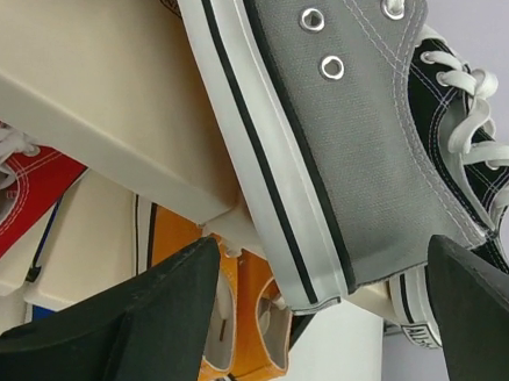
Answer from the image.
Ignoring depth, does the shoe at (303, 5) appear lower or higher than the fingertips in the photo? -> higher
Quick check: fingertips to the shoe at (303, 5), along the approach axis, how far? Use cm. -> 6.6
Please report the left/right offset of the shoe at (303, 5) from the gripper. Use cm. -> 0.7 to the left
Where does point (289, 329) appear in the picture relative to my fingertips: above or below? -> below
